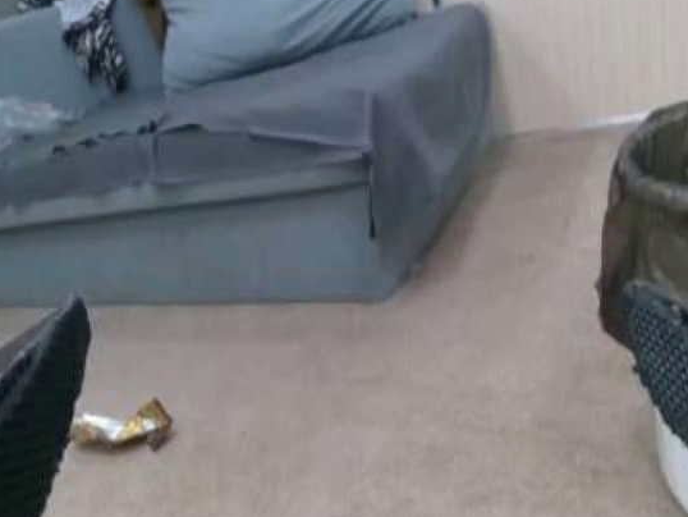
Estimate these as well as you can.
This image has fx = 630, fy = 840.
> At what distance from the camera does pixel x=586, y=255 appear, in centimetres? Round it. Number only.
109
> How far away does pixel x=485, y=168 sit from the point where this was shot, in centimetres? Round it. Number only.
163
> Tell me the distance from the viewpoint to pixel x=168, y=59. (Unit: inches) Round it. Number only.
65
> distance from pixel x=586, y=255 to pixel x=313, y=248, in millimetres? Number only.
470
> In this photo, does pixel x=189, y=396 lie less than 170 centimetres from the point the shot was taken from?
Yes.
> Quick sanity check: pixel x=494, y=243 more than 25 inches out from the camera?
Yes.
